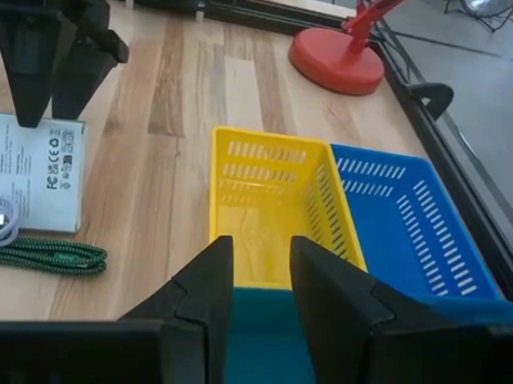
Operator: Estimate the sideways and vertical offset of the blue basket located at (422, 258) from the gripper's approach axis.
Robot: Right 17.4 centimetres, down 12.8 centimetres
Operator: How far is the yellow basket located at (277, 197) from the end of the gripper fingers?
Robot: ~25.5 centimetres
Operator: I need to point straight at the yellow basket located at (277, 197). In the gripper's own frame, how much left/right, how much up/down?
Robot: Right 3.8 centimetres, down 8.1 centimetres
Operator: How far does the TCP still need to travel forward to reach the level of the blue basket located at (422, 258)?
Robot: ~20.1 centimetres
